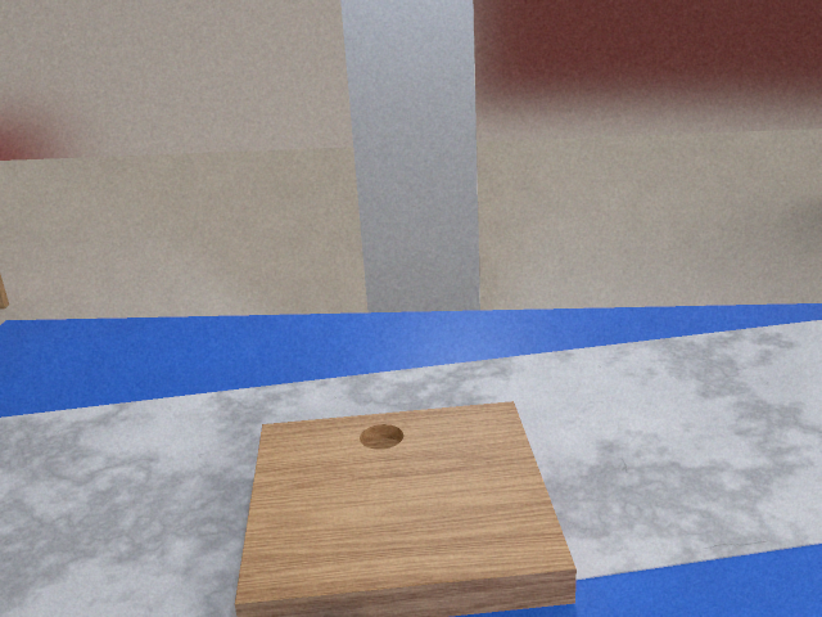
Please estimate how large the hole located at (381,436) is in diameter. 27 mm
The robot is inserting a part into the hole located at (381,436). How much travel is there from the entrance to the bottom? 10 mm
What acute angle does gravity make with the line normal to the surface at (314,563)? 0 degrees
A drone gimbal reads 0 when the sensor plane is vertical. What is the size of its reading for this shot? 25 degrees
